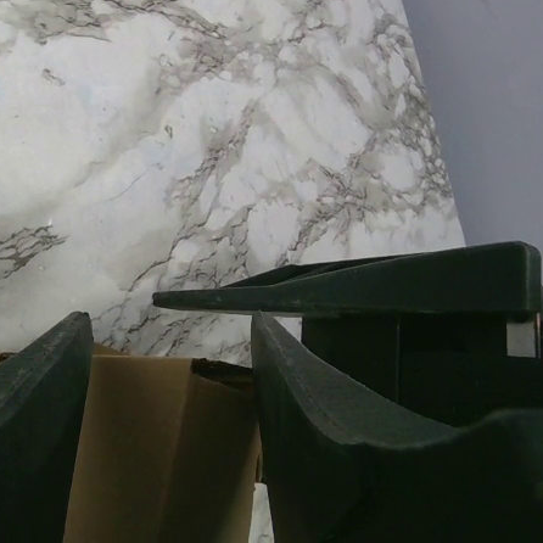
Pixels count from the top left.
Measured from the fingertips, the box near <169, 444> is four centimetres away.
